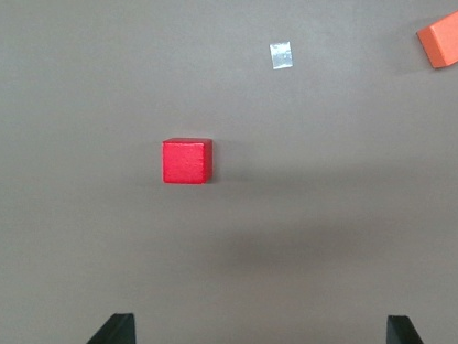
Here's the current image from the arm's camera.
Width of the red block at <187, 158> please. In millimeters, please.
Just about 55 mm.

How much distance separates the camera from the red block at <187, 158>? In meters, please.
About 0.478 m from the camera.

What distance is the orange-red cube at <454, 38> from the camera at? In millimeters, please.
I'd say 462 mm.

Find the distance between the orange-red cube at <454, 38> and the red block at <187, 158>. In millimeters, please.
It comes to 321 mm.

